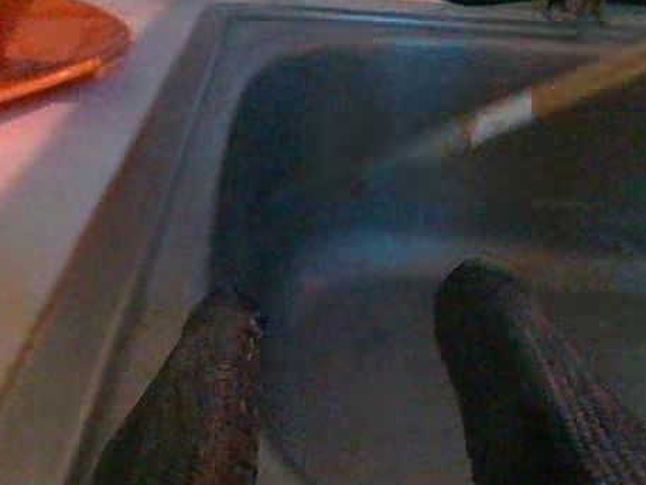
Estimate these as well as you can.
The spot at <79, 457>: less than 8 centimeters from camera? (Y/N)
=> N
